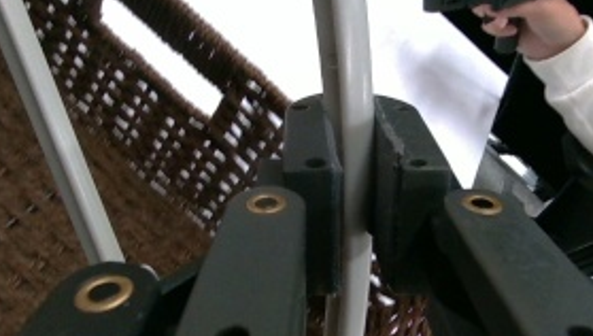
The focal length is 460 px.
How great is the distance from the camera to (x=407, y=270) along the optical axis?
3.49 inches

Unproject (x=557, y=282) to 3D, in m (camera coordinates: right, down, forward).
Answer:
(0.034, 0.015, 0.058)

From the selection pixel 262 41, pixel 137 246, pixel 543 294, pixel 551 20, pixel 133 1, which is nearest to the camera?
pixel 543 294

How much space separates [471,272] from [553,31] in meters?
0.53

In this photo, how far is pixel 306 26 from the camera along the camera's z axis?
48.5cm

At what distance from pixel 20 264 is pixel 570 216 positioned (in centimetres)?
61.9

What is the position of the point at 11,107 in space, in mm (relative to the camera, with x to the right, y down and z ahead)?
(-164, -35, 274)

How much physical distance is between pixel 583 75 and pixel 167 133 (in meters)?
0.48

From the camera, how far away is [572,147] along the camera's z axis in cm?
56.0

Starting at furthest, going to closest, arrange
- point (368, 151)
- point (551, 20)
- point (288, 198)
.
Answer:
point (551, 20)
point (368, 151)
point (288, 198)

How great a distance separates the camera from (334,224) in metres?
0.09

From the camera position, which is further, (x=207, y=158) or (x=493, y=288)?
(x=207, y=158)

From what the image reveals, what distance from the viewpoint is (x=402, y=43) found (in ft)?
1.89

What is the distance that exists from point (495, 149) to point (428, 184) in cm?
191.0

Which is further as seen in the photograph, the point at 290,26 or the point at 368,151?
the point at 290,26

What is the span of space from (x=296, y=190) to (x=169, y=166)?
0.22m

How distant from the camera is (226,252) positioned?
67mm

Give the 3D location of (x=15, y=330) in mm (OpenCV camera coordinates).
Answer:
(-130, 76, 218)

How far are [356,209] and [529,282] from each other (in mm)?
46

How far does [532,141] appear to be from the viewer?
1.67m

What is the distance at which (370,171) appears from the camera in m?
0.10

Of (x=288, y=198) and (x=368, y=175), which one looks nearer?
(x=288, y=198)

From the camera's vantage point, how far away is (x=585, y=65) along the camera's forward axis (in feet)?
1.67
